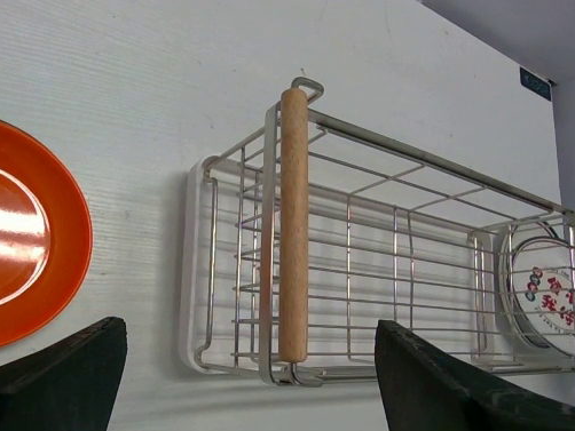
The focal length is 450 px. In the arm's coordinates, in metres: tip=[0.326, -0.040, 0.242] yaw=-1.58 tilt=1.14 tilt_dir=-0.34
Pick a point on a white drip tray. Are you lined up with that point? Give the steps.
White drip tray: pixel (190, 287)
Spot straight below the gripper: (84, 339)
Error right in the picture ≈ 0.075 m
Error up in the picture ≈ 0.043 m
Picture right, in the arm's axes = (cos(yaw), sin(yaw)) = (cos(-1.58), sin(-1.58)) = (-0.009, -1.000)
Picture up, in the arm's axes = (-sin(yaw), cos(yaw)) = (1.000, -0.009)
Move = error right · picture right + error up · picture up = 0.075 · (-0.009, -1.000) + 0.043 · (1.000, -0.009) = (0.042, -0.075) m
Target = tip + move = (0.326, -0.040) + (0.042, -0.075) = (0.368, -0.115) m
Distance to move = √(0.042² + (-0.075)²) = 0.086 m
Lined up (within 0.02 m)? 0.086 ≥ 0.02, so no
